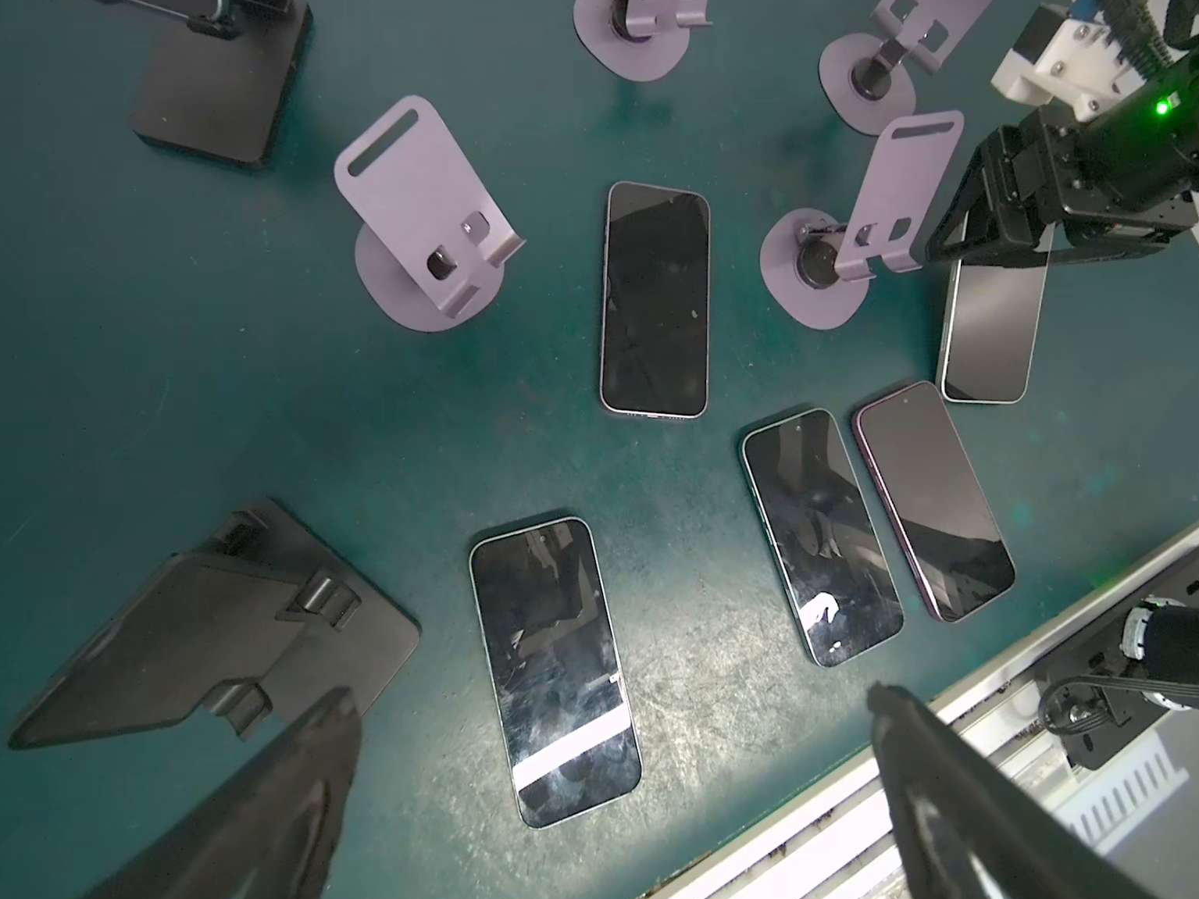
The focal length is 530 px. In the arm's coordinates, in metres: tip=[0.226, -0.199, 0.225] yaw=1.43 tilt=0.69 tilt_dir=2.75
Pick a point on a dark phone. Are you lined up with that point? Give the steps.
Dark phone: at (907, 433)
Going straight down, the gripper lands at: (533, 599)
Error right in the image ≈ 0.259 m
Error up in the image ≈ 0.096 m
Image right, in the arm's axes = (cos(yaw), sin(yaw)) = (cos(1.43), sin(1.43)) = (0.140, 0.990)
Image up, in the arm's axes = (-sin(yaw), cos(yaw)) = (-0.990, 0.140)
Move = error right * image right + error up * image up = 0.259 * (0.140, 0.990) + 0.096 * (-0.990, 0.140) = (-0.059, 0.270) m
Goal = tip + move = (0.226, -0.199) + (-0.059, 0.270) = (0.167, 0.071) m
Length of the move = sqrt((-0.059)^2 + 0.270^2) = 0.276 m
Lined up (within 0.02 m)? 0.276 >= 0.02, so no
